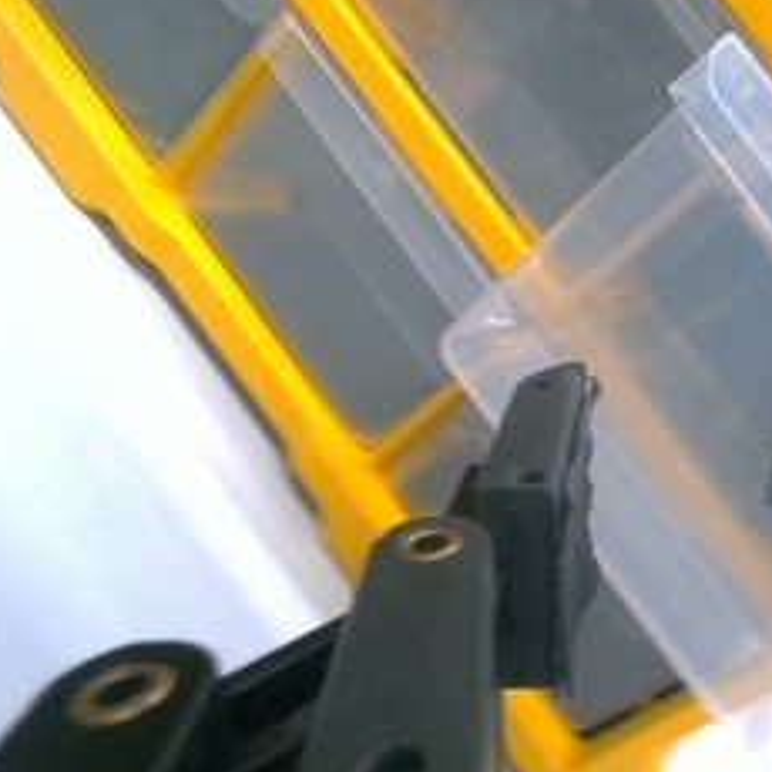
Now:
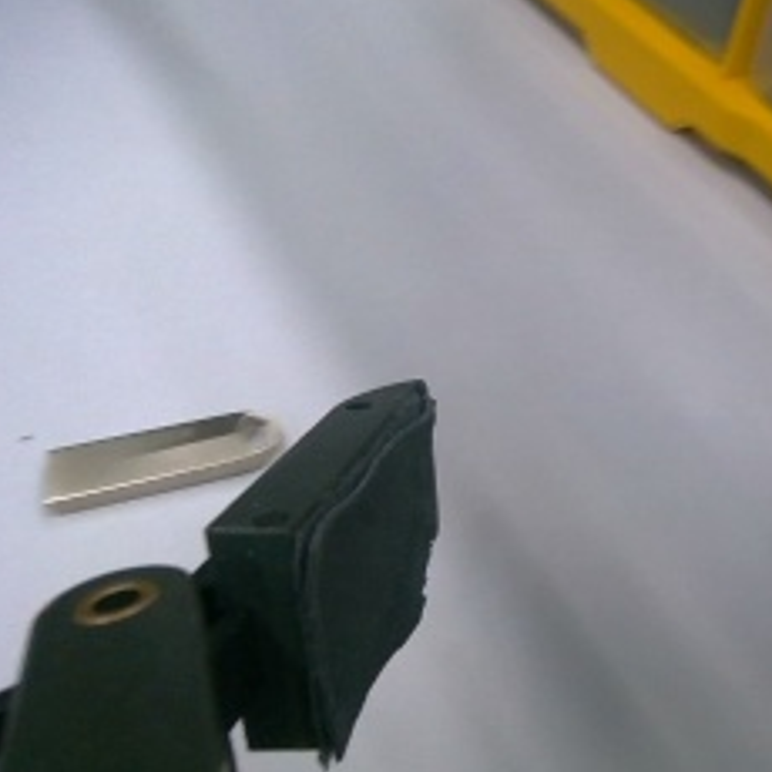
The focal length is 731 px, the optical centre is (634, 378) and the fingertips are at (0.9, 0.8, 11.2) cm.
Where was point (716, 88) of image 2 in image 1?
[142, 192]
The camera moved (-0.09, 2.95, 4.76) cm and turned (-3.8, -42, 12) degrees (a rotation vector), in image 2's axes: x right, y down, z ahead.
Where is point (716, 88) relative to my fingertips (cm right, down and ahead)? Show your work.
Same point in image 1: (142, 192)
Lens distortion: small
Corrected for the turn = (142, 192) rotated by (3.8, 42, -12) degrees = (705, 213)
Disparity in y = 213 - 88 = 125 px
Pixels from centre = 213 - 378 = -165 px
Depth = (focal length * move down - pixels from centre * move ahead) / disparity = (731 * 2.95 - (-165) * 4.76) / 125 = (2156.45 - (-785.4)) / 125 = 2941.85 / 125 = 23.5 cm
Right of the camera = (x - centre x) * depth / focal length = (716 - 634) * 23.5 / 731 = 2.6 cm
Down from the camera = (y - centre y) * depth / focal length = (88 - 378) * 23.5 / 731 = -9.3 cm
From the fingertips = (right, down, depth) - fingertips = (2.6, -9.3, 23.5) - (0.9, 0.8, 11.2) = (1.7, -10.1, 12.3) cm
Would closing now pinch that exact spot? no
